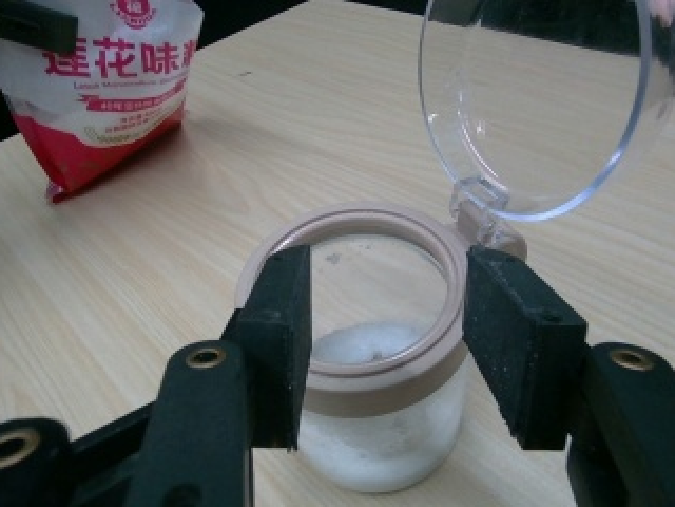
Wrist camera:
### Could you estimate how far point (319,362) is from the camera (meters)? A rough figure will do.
approximately 0.13 meters

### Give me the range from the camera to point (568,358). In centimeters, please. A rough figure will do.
approximately 7 centimeters

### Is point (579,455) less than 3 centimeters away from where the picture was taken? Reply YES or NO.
NO

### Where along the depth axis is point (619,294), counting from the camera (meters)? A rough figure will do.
approximately 0.24 meters

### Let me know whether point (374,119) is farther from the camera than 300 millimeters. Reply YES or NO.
YES

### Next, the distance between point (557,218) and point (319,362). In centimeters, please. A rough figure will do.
approximately 22 centimeters

